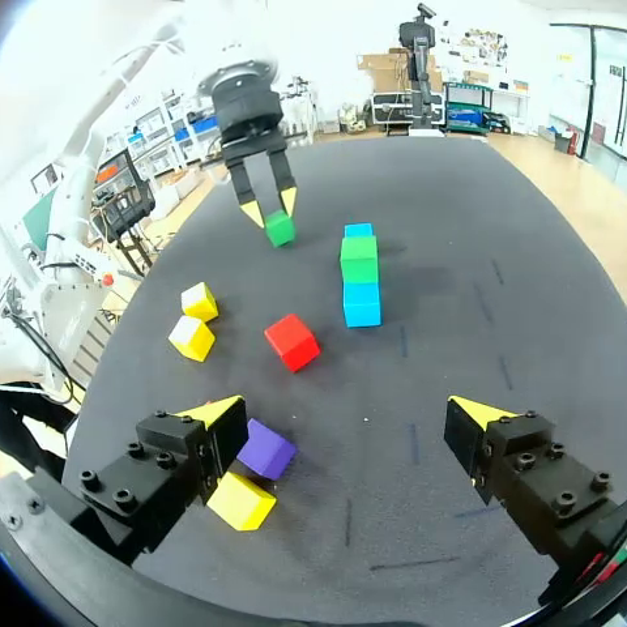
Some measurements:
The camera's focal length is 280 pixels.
Prompt: Does the width of the green cube at column 361, row 264 exceed 1 cm?
[A] Yes
[B] No
Response: [A] Yes

Prompt: Compared with the green cube at column 361, row 264, is the end yellow cube at column 197, row 299 on the right or the left in the picture?
[A] right
[B] left
Response: [B] left

Prompt: Up or down in the image: which way must the red cube at column 290, row 338 move to reach the purple cube at column 267, row 453?
[A] up
[B] down
Response: [B] down

Prompt: Is the red cube at column 290, row 338 too wide to be grasped by fingers that can open only to 7 cm?
[A] No
[B] Yes
Response: [A] No

Prompt: quick one: in the image, would the purple cube at column 267, row 453 go down or up to get to the end yellow cube at column 197, row 299?
[A] down
[B] up
Response: [B] up

Prompt: What depth direction, closer to the camera or farther from it, takes the purple cube at column 267, row 453 to the end yellow cube at column 197, row 299?
[A] closer
[B] farther
Response: [B] farther

